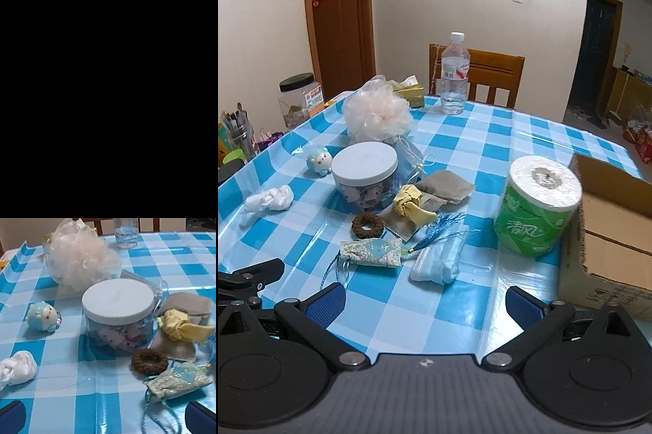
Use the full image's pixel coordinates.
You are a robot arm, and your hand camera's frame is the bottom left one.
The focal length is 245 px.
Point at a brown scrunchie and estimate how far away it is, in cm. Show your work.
Pixel: (149, 361)
Opposite edges: (130, 362), (168, 362)
Size in the image = 168 − 130 = 38 px
Actual size ≈ 4.8 cm
Distance = focal length × actual size ÷ size in the image = 245 × 4.8 ÷ 38 = 30.9 cm
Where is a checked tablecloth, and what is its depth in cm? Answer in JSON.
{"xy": [95, 407], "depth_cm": 28.5}
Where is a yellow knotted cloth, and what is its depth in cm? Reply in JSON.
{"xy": [182, 325], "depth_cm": 31.6}
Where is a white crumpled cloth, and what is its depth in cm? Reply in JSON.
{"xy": [12, 371], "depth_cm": 30.6}
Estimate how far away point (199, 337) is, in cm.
30.8
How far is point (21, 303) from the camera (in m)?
0.47
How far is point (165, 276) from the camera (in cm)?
49.6
